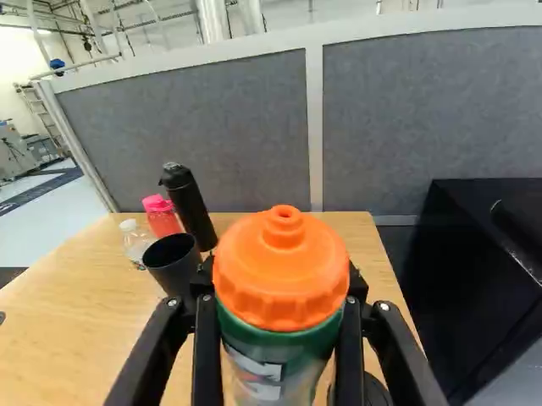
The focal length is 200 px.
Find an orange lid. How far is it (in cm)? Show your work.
Pixel: (281, 266)
Opposite edges: (213, 268), (347, 268)
Size in pixels = 347 - 213 = 134 px
True size: about 6.2 cm
Distance = focal length * true size / size in pixels = 200 * 6.2 / 134 = 9.3 cm
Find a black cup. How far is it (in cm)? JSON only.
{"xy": [172, 254], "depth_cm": 40.0}
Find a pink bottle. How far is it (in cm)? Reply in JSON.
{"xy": [161, 216], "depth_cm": 53.1}
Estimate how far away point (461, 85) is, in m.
0.474
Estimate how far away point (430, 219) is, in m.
0.610
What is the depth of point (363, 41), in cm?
46.2
